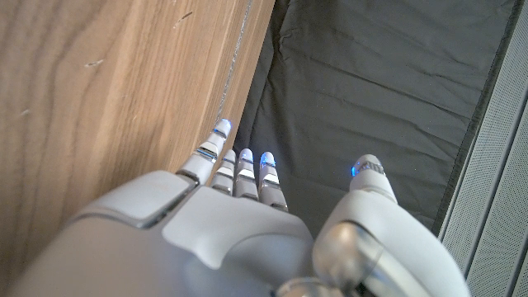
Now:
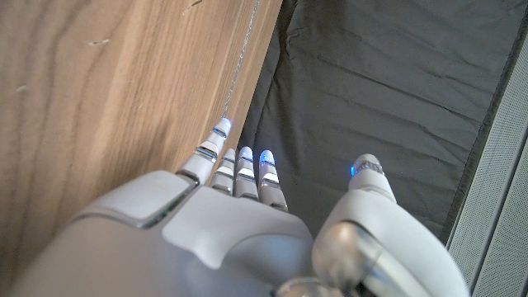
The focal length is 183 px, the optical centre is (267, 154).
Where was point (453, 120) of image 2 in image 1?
[443, 117]
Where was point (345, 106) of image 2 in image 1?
[338, 106]
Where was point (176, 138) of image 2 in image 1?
[170, 144]
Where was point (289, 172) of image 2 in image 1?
[286, 171]
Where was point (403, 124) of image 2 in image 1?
[394, 121]
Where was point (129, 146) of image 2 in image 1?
[125, 155]
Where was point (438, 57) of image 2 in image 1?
[428, 55]
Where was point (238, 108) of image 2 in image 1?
[233, 110]
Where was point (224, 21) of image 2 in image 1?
[215, 29]
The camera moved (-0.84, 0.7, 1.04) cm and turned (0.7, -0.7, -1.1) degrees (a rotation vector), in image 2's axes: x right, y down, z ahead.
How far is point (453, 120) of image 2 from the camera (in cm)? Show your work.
Match in image 1: (443, 117)
Lens distortion: small
Corrected for the turn = (443, 117) rotated by (-0.7, 0.7, 1.1) degrees = (448, 122)
Disparity in x = 448 - 453 = -5 px, too small to triangulate
Estimated depth ≈ 63.8 cm
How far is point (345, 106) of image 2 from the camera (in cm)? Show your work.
Match in image 1: (338, 106)
Lens distortion: small
Corrected for the turn = (338, 106) rotated by (-0.7, 0.7, 1.1) degrees = (341, 110)
Disparity in x = 341 - 345 = -4 px, too small to triangulate
Estimated depth ≈ 63.6 cm
